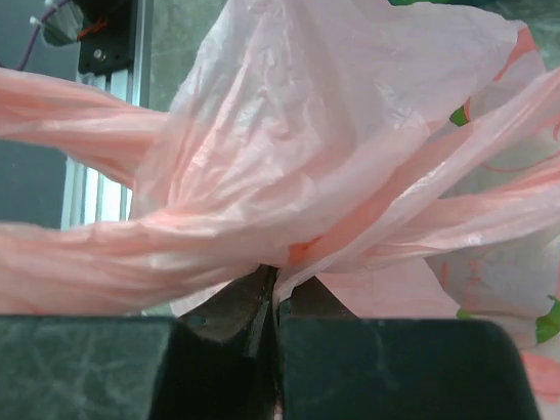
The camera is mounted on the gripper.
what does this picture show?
a crumpled, see-through pink and white plastic bag fills most of a close-up view, with dark gripper fingers at the bottom and a metal rail behind it.
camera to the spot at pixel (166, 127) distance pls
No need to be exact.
75 millimetres
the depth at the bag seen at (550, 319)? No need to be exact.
194 millimetres
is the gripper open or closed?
closed or nearly closed
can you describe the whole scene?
a thin pinkish plastic bag with some green and red print is stretched and bunched up right in front of the camera. two dark gripper fingers come in from the bottom edge and meet near the middle, by the bag. behind it on the left there's a silvery metal rail with a black part on it, a purple wire and a grey-green surface.
